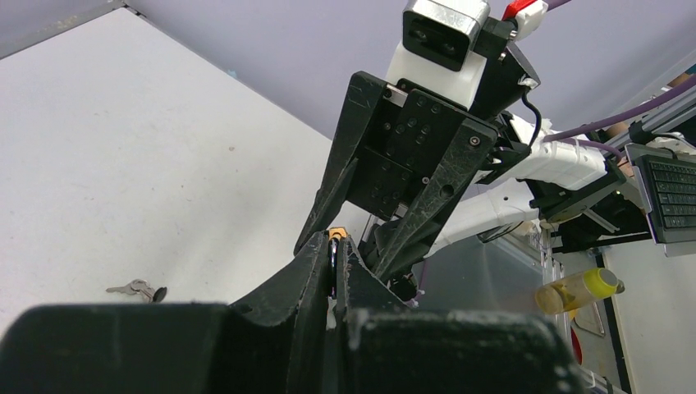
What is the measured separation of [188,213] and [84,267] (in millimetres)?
163

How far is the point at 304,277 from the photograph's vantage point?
0.096 metres

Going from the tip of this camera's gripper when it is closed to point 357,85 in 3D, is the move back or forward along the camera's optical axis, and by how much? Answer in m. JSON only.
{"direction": "forward", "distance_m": 0.071}

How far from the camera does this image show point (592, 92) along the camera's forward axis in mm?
689

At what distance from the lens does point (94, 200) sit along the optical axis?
545mm

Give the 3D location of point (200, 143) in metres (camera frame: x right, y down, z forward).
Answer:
(-0.281, -0.113, 0.686)

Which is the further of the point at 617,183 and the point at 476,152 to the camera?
the point at 617,183

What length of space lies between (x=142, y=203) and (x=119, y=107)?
208 millimetres

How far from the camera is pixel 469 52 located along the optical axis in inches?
7.95

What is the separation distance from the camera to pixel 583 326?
2.190 metres

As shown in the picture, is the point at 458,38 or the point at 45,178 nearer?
the point at 458,38

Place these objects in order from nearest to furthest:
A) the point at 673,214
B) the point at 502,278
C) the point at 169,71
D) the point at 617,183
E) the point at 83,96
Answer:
1. the point at 617,183
2. the point at 673,214
3. the point at 83,96
4. the point at 169,71
5. the point at 502,278

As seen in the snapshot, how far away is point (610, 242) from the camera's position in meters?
1.523

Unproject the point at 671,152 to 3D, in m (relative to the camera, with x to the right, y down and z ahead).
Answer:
(0.574, -0.086, 0.618)

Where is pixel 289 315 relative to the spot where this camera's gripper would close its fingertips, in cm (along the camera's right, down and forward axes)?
(-0.5, 0.4, -8.3)

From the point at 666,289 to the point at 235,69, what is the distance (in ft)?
8.834

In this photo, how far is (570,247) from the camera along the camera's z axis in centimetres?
164.3

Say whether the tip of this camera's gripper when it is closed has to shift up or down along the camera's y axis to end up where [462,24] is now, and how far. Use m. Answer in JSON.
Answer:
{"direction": "up", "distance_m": 0.109}

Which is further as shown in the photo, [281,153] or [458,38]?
[281,153]

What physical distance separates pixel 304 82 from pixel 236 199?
33.7 centimetres

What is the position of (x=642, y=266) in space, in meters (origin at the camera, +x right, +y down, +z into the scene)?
(1.979, 0.434, 2.344)

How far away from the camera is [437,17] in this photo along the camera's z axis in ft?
0.610

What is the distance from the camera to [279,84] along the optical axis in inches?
33.45

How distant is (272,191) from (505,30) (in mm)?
560

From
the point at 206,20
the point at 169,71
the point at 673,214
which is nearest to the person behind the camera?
the point at 673,214

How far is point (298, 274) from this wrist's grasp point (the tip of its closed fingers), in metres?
0.051

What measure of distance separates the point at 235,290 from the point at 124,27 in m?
0.622
